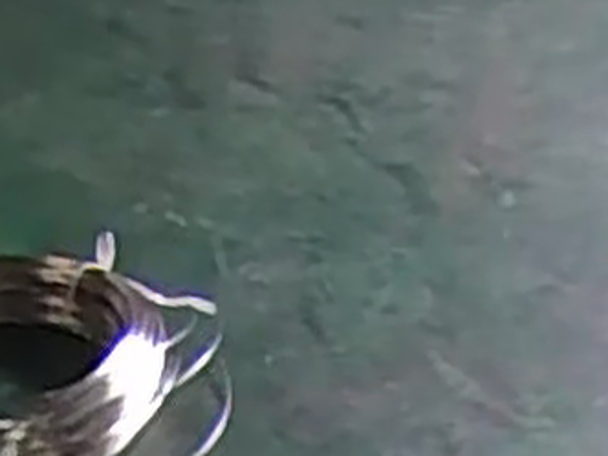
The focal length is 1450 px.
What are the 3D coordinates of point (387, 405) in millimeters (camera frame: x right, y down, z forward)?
(74, 158, 1285)

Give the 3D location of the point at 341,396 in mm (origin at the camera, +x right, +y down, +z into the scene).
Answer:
(34, 153, 1306)

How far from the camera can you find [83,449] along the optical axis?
1.21 meters

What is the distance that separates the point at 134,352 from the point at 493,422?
0.35 metres

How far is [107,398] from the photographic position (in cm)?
126.2

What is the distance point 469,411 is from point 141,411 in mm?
288

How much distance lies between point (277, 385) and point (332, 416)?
0.08 metres

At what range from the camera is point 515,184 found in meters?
1.75

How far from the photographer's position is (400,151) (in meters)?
1.86

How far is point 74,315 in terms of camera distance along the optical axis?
1.43 meters

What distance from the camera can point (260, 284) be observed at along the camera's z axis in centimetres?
149.8

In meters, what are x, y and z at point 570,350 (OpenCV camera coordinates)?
(0.250, 0.115, 1.359)

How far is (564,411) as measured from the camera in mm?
1257

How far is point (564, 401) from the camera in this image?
1.27 meters

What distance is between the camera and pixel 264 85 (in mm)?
2134
